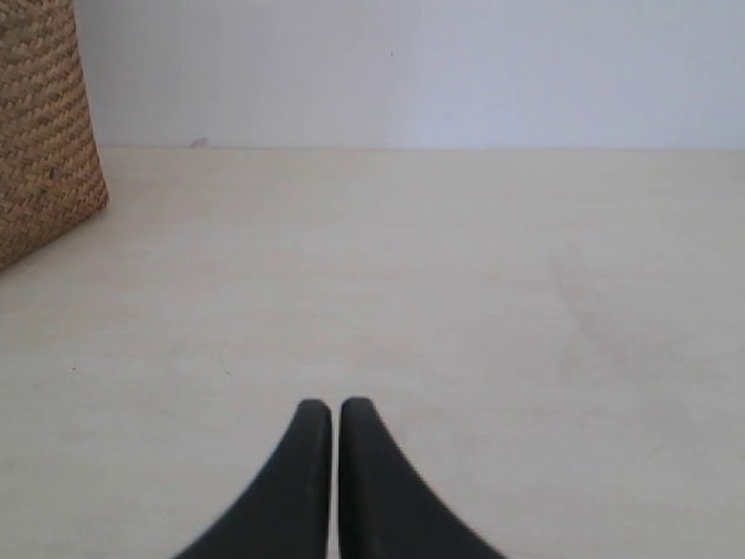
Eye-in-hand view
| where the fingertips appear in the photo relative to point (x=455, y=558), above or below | Above. |
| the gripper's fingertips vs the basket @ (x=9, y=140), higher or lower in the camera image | Lower. |
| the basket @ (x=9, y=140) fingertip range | 42.0 centimeters. |
